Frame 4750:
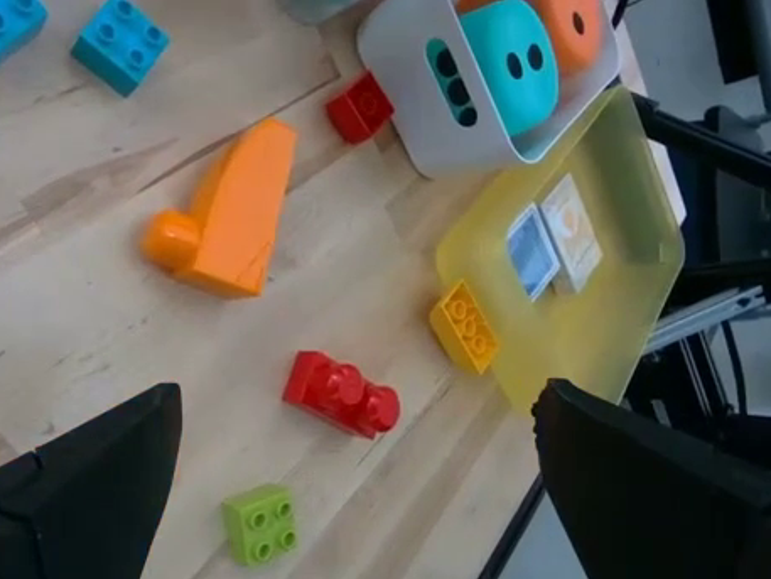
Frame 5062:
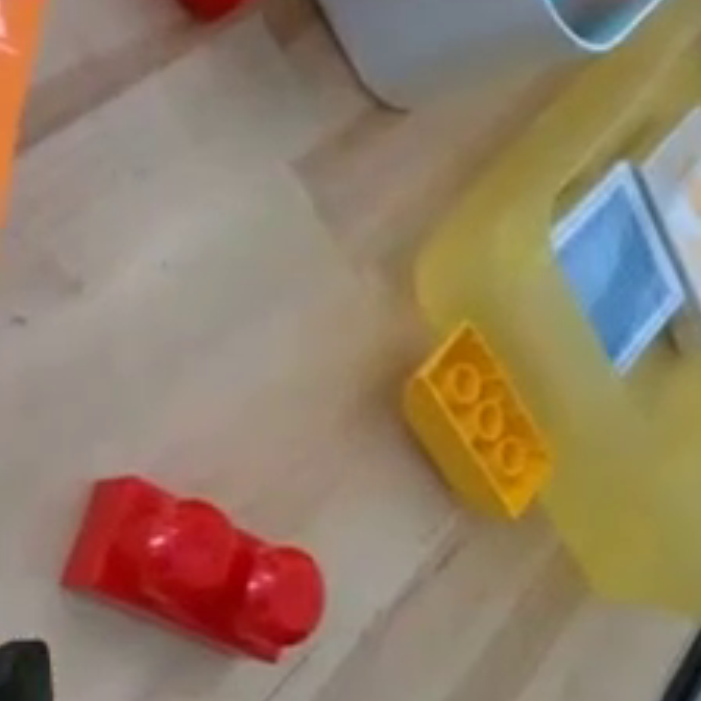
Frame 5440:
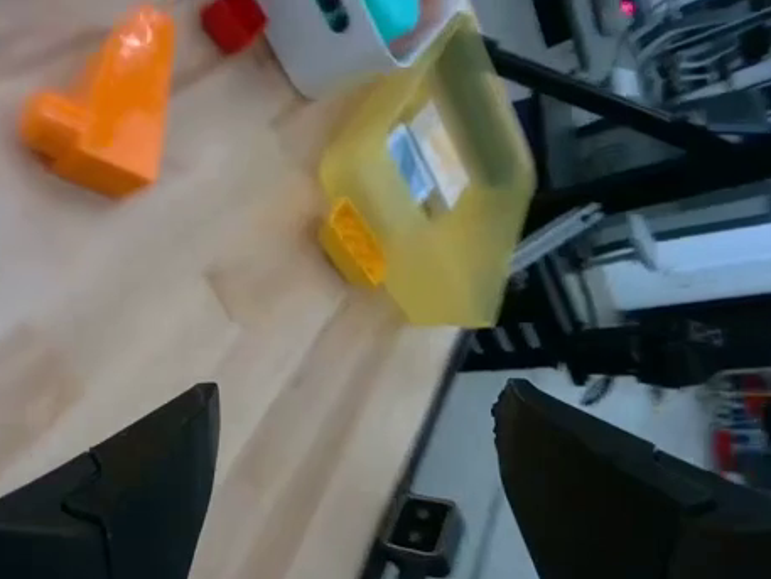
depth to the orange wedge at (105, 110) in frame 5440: 248 mm
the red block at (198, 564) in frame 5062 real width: 34 mm
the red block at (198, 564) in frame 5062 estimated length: 68 mm
